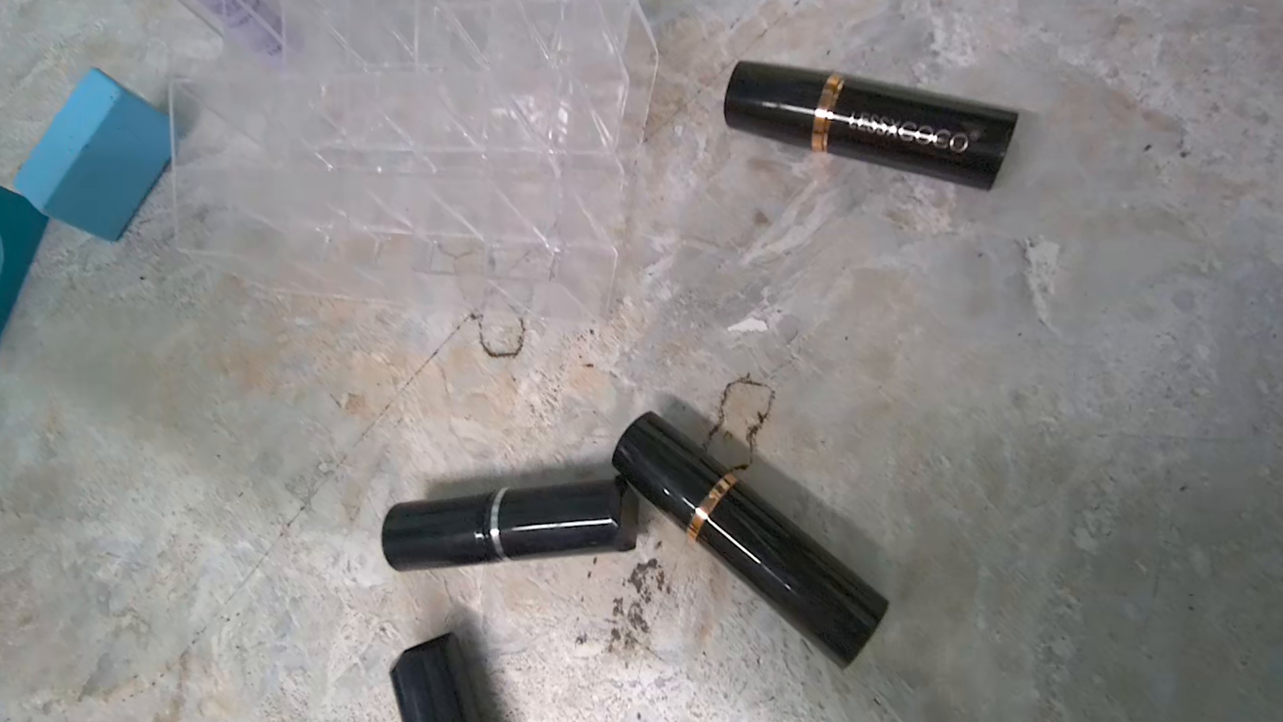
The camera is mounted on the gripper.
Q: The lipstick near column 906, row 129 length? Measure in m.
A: Approximately 0.072 m.
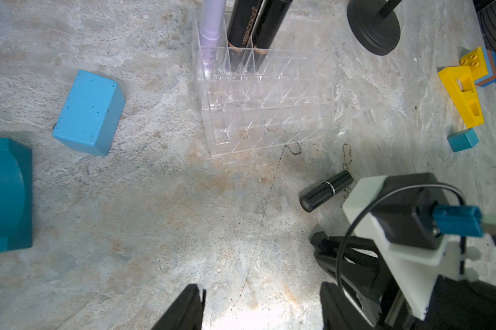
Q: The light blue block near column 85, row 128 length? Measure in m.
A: Approximately 0.060 m.
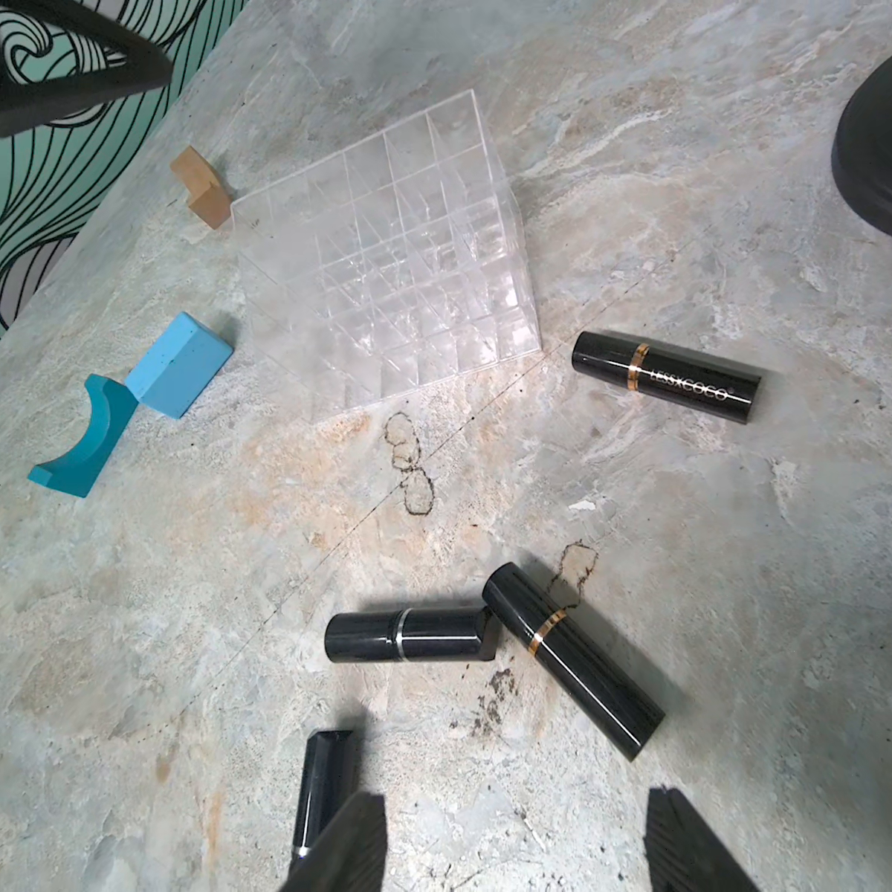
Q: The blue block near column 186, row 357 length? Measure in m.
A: Approximately 0.057 m.
